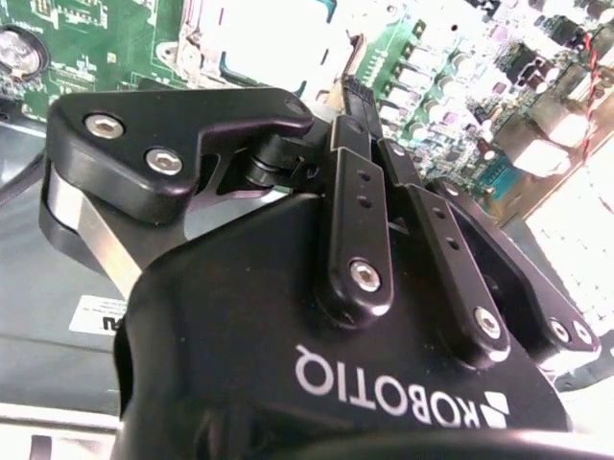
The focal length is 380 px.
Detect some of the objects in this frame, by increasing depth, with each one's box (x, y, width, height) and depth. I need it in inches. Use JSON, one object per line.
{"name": "red wire", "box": [581, 34, 33, 181], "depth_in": 6.5}
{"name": "green circuit board", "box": [0, 0, 185, 121], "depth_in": 7.2}
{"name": "cylindrical capacitor", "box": [537, 60, 23, 22], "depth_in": 7.2}
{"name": "cylindrical capacitor", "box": [451, 53, 24, 23], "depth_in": 7.3}
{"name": "cylindrical capacitor", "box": [527, 74, 22, 20], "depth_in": 7.4}
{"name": "cylindrical capacitor", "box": [437, 77, 26, 21], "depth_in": 7.6}
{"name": "cylindrical capacitor", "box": [423, 100, 23, 23], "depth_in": 8.1}
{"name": "cylindrical capacitor", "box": [471, 106, 21, 23], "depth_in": 8.2}
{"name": "cylindrical capacitor", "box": [408, 122, 21, 20], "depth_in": 8.4}
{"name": "cylindrical capacitor", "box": [477, 138, 19, 23], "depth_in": 8.6}
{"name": "green circuit board", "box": [357, 8, 221, 192], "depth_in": 9.0}

